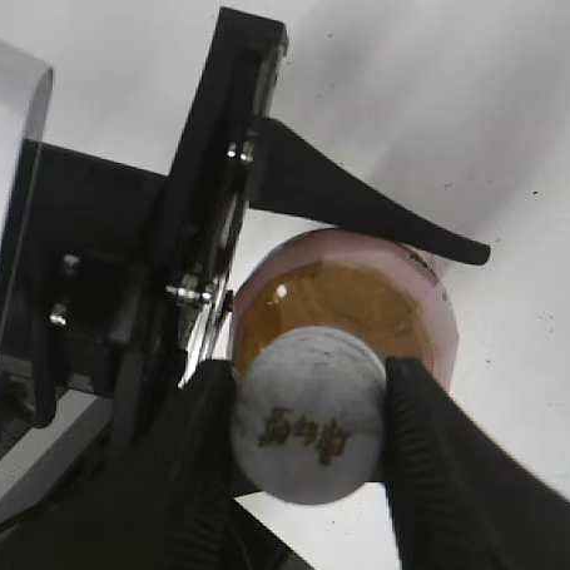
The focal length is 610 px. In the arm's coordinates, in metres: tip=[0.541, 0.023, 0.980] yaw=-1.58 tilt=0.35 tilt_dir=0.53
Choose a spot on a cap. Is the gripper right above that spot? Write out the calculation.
Cap: at (312, 432)
Where the gripper would land: (311, 406)
Gap right in the picture: about 0.003 m
Gap up in the picture: about 0.002 m
Picture right, in the arm's axes = (cos(yaw), sin(yaw)) = (cos(-1.58), sin(-1.58)) = (-0.009, -1.000)
Picture up, in the arm's axes = (-sin(yaw), cos(yaw)) = (1.000, -0.009)
Move = gap right * picture right + gap up * picture up = 0.003 * (-0.009, -1.000) + 0.002 * (1.000, -0.009) = (0.002, -0.003) m
New position = tip + move = (0.541, 0.023) + (0.002, -0.003) = (0.543, 0.020) m
Length of the move = sqrt(0.002^2 + (-0.003)^2) = 0.004 m
Lined up (within 0.02 m)? 0.004 < 0.02, so yes
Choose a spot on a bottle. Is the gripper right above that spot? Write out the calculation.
Bottle: at (346, 295)
Where the gripper would land: (311, 406)
Gap right in the picture: about 0.005 m
Gap up in the picture: about 0.019 m
Picture right, in the arm's axes = (cos(yaw), sin(yaw)) = (cos(-1.58), sin(-1.58)) = (-0.009, -1.000)
Picture up, in the arm's axes = (-sin(yaw), cos(yaw)) = (1.000, -0.009)
Move = gap right * picture right + gap up * picture up = 0.005 * (-0.009, -1.000) + 0.019 * (1.000, -0.009) = (0.019, -0.005) m
New position = tip + move = (0.541, 0.023) + (0.019, -0.005) = (0.560, 0.018) m
Length of the move = sqrt(0.019^2 + (-0.005)^2) = 0.01965 m
Lined up (within 0.02 m)? 0.01965 < 0.02, so yes
